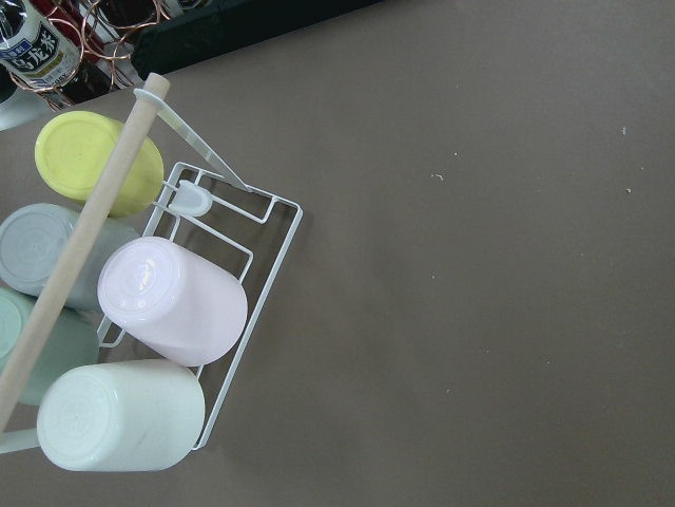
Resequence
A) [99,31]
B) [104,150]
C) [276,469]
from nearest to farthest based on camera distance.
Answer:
1. [104,150]
2. [276,469]
3. [99,31]

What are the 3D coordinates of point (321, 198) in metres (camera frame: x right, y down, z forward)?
(-0.016, -0.054, 0.455)

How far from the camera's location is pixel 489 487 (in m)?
0.388

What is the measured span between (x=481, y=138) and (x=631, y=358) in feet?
0.730

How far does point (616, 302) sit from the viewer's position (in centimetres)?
40.3

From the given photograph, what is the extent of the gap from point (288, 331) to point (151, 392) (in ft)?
0.498

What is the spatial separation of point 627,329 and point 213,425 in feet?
1.164

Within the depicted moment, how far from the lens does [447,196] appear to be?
0.439m

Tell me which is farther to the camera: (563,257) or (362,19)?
(362,19)

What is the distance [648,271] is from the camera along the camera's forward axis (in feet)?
1.327

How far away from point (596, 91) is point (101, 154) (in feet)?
1.354

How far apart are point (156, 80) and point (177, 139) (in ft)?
0.646

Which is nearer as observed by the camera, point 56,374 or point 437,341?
point 56,374

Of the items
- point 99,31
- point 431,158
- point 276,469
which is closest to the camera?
point 276,469

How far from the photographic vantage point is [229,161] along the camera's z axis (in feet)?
1.560

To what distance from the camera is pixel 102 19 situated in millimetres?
583

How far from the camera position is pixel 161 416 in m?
0.304

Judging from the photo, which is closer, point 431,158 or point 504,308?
point 504,308

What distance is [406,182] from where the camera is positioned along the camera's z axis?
44.7 cm

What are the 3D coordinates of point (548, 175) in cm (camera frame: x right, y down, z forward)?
(18.5, -7.1, 43.1)

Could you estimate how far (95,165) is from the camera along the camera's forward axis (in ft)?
1.033

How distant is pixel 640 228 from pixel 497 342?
0.508 feet

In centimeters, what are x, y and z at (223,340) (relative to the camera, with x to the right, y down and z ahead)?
(-7.9, 5.8, 33.8)
